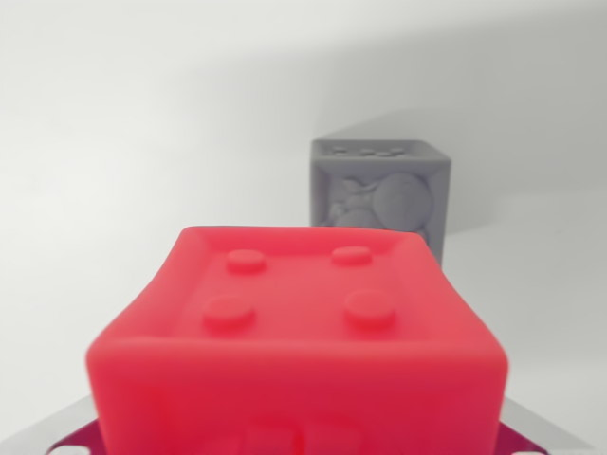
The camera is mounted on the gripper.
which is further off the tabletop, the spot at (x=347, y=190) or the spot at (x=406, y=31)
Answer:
spot at (x=347, y=190)
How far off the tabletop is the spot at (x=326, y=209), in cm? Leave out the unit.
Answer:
5.2
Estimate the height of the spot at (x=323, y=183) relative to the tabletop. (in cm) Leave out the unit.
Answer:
5.2
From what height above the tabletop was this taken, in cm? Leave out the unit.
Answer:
23.6
